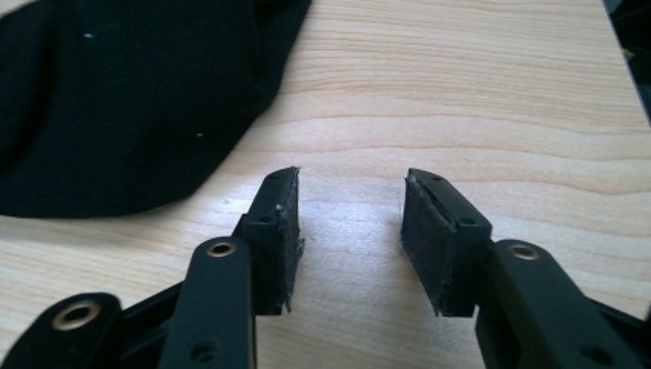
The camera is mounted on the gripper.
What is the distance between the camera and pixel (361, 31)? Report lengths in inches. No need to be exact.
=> 6 inches
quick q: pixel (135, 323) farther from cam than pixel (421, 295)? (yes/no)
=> no
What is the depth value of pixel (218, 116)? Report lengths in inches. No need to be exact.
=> 5 inches
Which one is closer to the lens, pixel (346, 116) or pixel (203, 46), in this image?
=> pixel (203, 46)
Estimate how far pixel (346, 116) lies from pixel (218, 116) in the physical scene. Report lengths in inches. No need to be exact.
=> 2 inches
